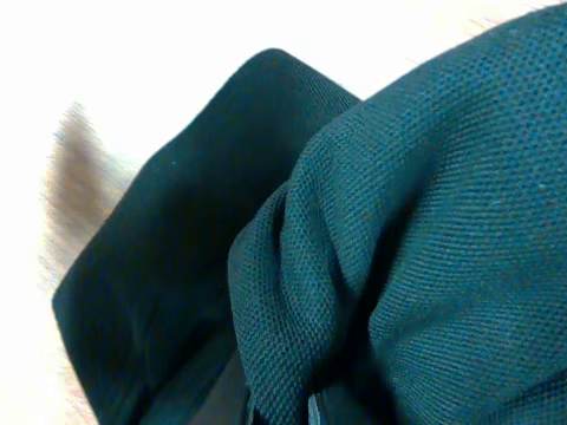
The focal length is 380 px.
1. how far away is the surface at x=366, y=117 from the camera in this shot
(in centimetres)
7.0
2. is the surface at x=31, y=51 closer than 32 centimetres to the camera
yes
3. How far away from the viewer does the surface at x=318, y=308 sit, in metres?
0.072
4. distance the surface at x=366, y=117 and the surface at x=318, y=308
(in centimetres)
3.7
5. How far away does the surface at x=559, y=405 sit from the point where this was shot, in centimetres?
6.5
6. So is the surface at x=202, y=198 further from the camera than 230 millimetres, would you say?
no
